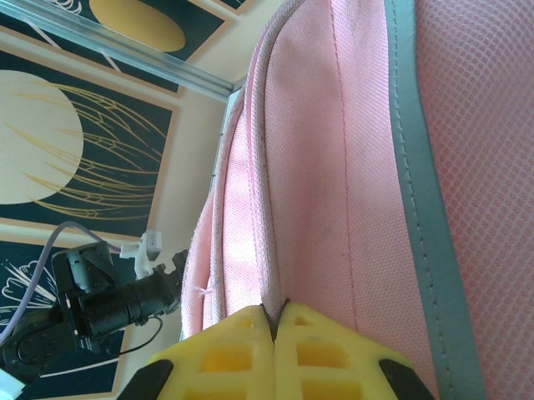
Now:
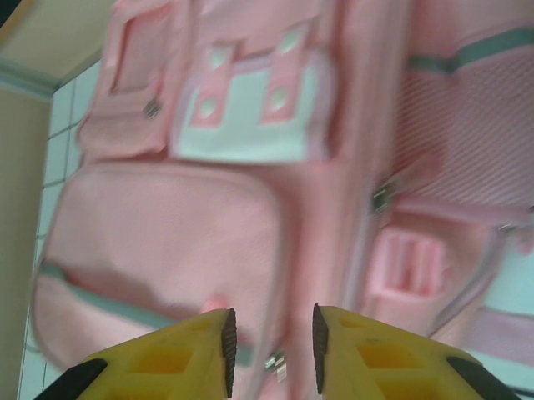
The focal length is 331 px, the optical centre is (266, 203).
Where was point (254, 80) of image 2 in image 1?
hidden
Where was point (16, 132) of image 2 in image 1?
[198, 127]
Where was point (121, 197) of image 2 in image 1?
hidden
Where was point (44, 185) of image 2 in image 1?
[214, 174]
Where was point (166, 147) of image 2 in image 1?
hidden
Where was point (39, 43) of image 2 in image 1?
[227, 55]
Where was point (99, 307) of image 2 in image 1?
hidden
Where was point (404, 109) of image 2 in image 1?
out of view
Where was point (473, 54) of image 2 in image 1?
out of view
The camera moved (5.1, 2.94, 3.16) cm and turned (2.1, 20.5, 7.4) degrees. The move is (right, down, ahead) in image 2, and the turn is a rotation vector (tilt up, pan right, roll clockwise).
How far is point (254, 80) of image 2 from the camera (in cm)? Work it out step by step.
Same point in image 1: hidden, so can't triangulate
Depth ≈ 19.9 cm
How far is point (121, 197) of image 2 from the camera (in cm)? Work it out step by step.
Same point in image 1: hidden, so can't triangulate
Depth ≈ 24.4 cm
